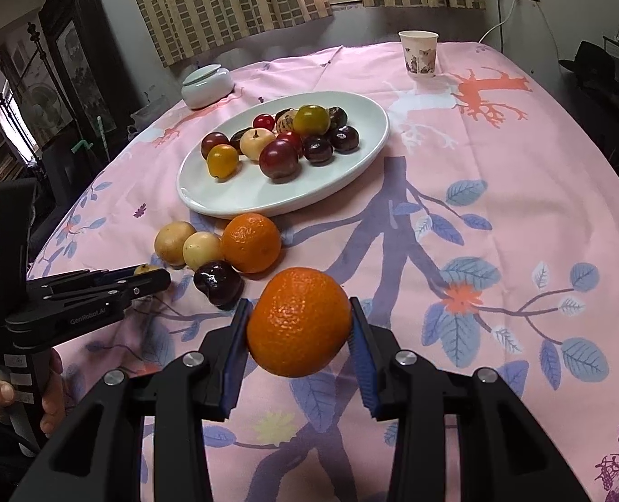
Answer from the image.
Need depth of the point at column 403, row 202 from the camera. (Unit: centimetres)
~22.8 centimeters
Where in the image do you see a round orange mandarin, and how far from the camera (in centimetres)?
column 299, row 322, 9.5 centimeters
